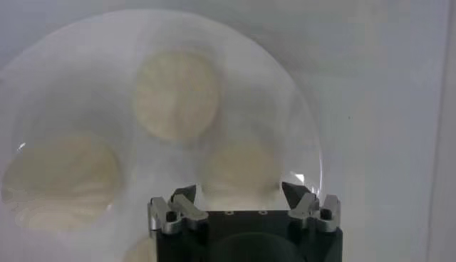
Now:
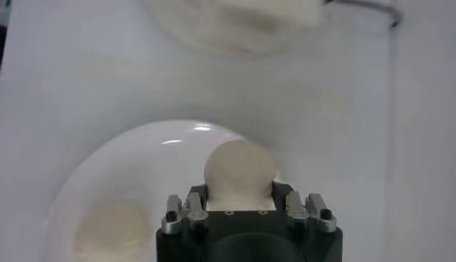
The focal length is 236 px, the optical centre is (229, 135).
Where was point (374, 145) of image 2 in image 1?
[426, 68]
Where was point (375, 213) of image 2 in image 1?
[421, 156]
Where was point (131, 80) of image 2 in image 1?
out of view
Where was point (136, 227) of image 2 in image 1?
[104, 168]
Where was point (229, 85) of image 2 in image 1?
out of view
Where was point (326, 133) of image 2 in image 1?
[366, 48]
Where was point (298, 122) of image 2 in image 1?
[328, 31]
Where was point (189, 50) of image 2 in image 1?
out of view
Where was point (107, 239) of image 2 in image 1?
[62, 184]
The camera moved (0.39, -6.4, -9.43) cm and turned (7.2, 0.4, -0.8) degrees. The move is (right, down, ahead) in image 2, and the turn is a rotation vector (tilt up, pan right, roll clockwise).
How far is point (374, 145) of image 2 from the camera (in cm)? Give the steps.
Same point in image 1: (426, 68)
Lens distortion: small
Without the rotation = (426, 68) rotated by (-7.2, -0.4, 0.8) degrees = (419, 102)
Parallax in x = 419 - 374 = 45 px
Pixels from centre = 419 - 229 = 190 px
Depth = (focal length * move right - pixels from centre * move ahead) / parallax = (236 * 0.39 - 190 * (-9.43)) / 45 = (92.04 - (-1791.7)) / 45 = 1883.74 / 45 = 41.9 cm
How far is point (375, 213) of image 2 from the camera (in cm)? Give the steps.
Same point in image 1: (421, 156)
Lens distortion: small
Without the rotation = (421, 156) rotated by (-7.2, -0.4, 0.8) degrees = (422, 189)
Parallax in x = 422 - 375 = 47 px
Pixels from centre = 422 - 229 = 193 px
Depth = (focal length * move right - pixels from centre * move ahead) / parallax = (236 * 0.39 - 193 * (-9.43)) / 47 = (92.04 - (-1819.99)) / 47 = 1912.03 / 47 = 40.7 cm
